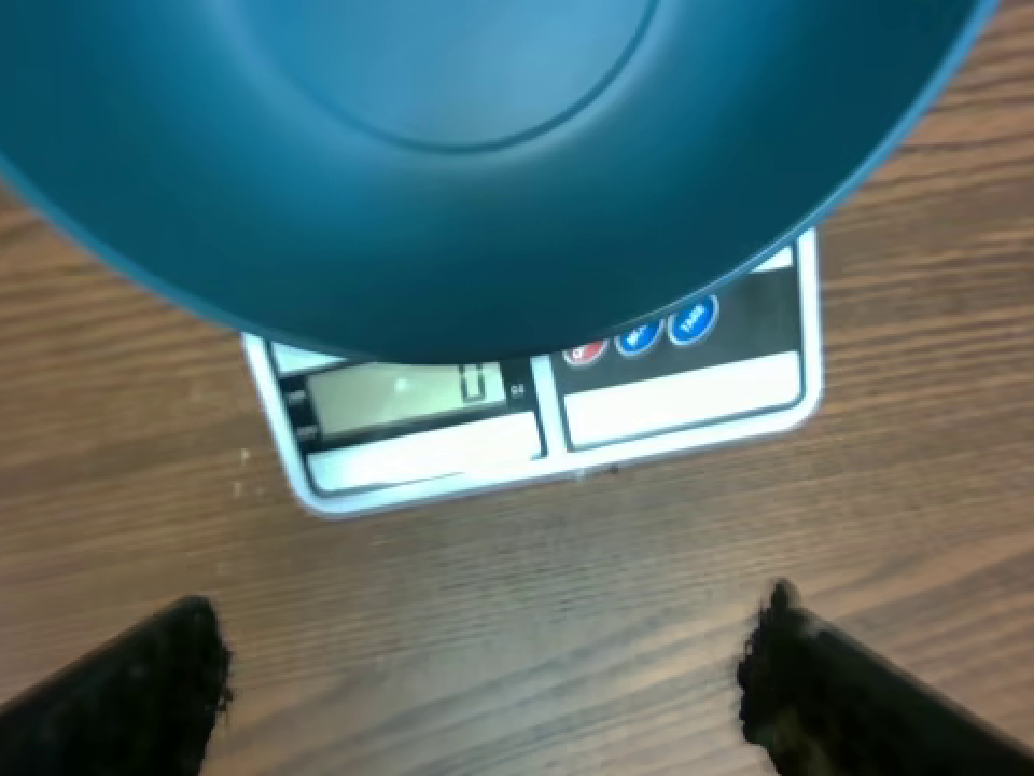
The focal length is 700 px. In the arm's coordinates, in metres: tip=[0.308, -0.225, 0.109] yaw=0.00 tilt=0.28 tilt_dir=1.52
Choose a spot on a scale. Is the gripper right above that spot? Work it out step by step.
Scale: at (399, 434)
Spot straight below the gripper: (490, 445)
Error right in the picture ≈ -0.026 m
Error up in the picture ≈ 0.003 m
Picture right, in the arm's axes = (cos(yaw), sin(yaw)) = (cos(0.00), sin(0.00)) = (1.000, 0.000)
Picture up, in the arm's axes = (-sin(yaw), cos(yaw)) = (0.000, 1.000)
Move = error right × picture right + error up × picture up = -0.026 × (1.000, 0.000) + 0.003 × (0.000, 1.000) = (-0.026, 0.003) m
Target = tip + move = (0.308, -0.225) + (-0.026, 0.003) = (0.282, -0.222) m
Distance to move = √((-0.026)² + 0.003²) = 0.026 m
Lined up (within 0.02 m)? 0.026 ≥ 0.02, so no
